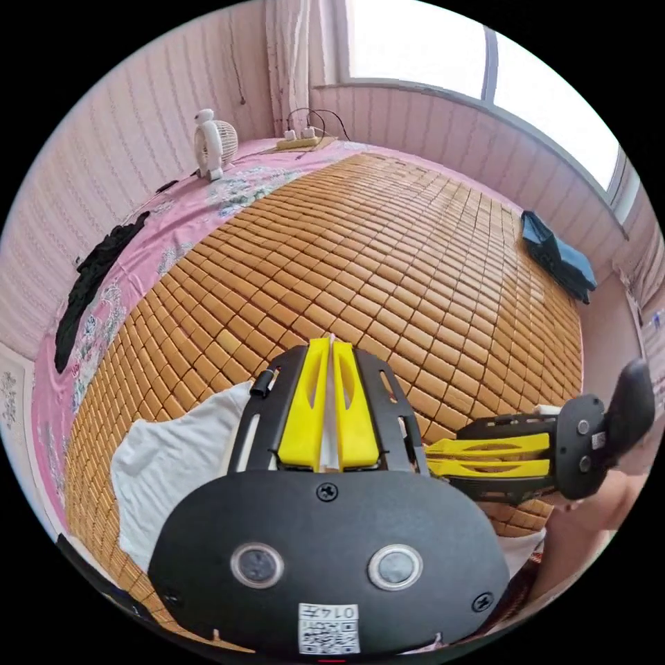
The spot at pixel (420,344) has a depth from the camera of 24 centimeters.
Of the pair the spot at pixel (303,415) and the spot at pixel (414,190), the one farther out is the spot at pixel (414,190).
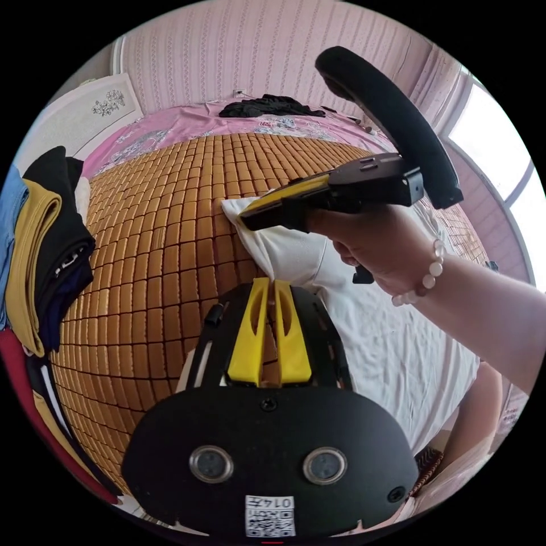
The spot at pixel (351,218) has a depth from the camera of 9 centimeters.
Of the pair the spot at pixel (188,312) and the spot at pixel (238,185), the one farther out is the spot at pixel (238,185).
